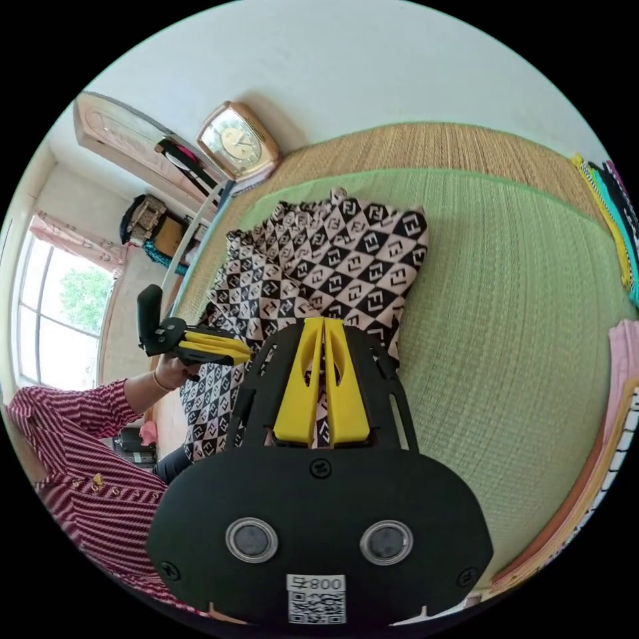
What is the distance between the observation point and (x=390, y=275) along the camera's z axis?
9.92 inches

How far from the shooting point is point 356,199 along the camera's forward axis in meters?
0.310

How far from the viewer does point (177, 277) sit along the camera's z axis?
7.494 feet

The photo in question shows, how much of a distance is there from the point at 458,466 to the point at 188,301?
0.989m

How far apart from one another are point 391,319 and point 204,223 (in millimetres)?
2397

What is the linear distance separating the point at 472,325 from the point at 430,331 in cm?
6.1

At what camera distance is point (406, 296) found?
0.798 feet

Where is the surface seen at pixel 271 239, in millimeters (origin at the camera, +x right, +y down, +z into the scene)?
(-131, -230, 465)

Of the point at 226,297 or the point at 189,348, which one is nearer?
the point at 189,348

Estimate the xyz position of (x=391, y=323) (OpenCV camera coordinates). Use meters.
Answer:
(0.096, -0.001, 0.242)

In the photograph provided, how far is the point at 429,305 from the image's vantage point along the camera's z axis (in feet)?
0.782

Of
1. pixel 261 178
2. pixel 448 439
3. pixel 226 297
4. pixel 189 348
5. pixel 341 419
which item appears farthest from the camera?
pixel 261 178

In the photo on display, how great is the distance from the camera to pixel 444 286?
0.232 metres

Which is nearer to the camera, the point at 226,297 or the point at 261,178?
the point at 226,297

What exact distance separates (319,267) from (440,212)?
248 millimetres

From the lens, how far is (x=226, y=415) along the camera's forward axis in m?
0.355

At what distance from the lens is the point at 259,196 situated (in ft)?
2.049

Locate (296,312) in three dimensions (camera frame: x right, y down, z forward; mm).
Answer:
(-41, -22, 325)

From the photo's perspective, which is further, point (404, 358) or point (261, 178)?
point (261, 178)

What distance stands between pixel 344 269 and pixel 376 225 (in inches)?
3.59

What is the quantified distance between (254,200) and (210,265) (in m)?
0.324

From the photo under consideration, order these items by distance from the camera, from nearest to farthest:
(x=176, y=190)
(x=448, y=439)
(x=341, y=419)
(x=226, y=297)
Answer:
(x=341, y=419) < (x=448, y=439) < (x=226, y=297) < (x=176, y=190)

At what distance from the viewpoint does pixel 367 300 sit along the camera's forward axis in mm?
263
